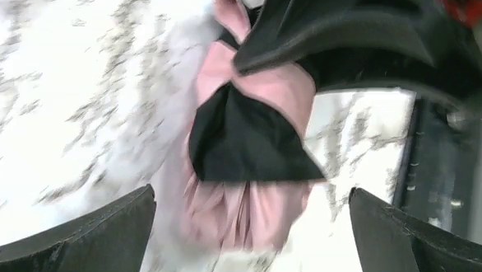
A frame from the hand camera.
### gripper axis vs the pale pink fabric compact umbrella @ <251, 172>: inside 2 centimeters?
yes

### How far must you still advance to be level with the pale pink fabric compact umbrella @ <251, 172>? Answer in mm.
That'd be 7 millimeters.

